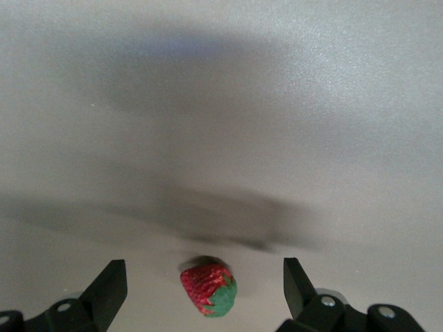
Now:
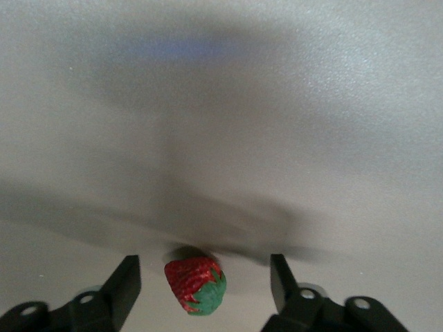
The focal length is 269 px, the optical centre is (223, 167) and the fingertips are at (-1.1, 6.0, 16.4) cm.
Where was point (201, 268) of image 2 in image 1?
[214, 274]
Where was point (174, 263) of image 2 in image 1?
[189, 271]
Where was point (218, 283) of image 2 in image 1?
[230, 286]
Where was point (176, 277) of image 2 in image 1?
[191, 284]
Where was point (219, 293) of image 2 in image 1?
[231, 296]
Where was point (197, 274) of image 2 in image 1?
[211, 280]
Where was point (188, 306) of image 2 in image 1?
[204, 308]
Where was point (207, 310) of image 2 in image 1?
[221, 311]
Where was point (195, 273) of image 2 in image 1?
[209, 279]
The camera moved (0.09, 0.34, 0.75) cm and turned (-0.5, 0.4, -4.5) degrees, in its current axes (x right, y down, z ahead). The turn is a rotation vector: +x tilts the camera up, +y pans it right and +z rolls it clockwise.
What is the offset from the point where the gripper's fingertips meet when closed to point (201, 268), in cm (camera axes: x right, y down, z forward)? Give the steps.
Match in image 1: (214, 274)
Lens distortion: small
With the camera's turn undone = (214, 274) rotated by (0.5, -0.4, 4.5) degrees = (204, 270)
Parallax in x = 204 - 201 = 3 px, too small to triangulate
Depth by eye ≈ 15.3 cm
Right of the camera = (x - centre x) × depth / focal length = (201 - 223) × 15.3 / 269 = -1.3 cm
Down from the camera = (y - centre y) × depth / focal length = (268 - 167) × 15.3 / 269 = 5.7 cm
From the fingertips = (right, down, depth) - fingertips = (-1.3, 5.7, 15.3) - (-1.1, 6.0, 16.4) = (-0.2, -0.3, -1.1) cm
Between the fingers? yes
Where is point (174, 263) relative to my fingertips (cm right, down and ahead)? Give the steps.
Match in image 1: (189, 271)
Lens distortion: small
With the camera's turn undone = (189, 271) rotated by (0.5, -0.4, 4.5) degrees = (179, 265)
Parallax in x = 179 - 174 = 5 px, too small to triangulate
Depth by eye ≈ 16.3 cm
Right of the camera = (x - centre x) × depth / focal length = (174 - 223) × 16.3 / 269 = -3.0 cm
Down from the camera = (y - centre y) × depth / focal length = (263 - 167) × 16.3 / 269 = 5.8 cm
From the fingertips = (right, down, depth) - fingertips = (-3.0, 5.8, 16.3) - (-1.1, 6.0, 16.4) = (-1.9, -0.2, -0.1) cm
Between the fingers? yes
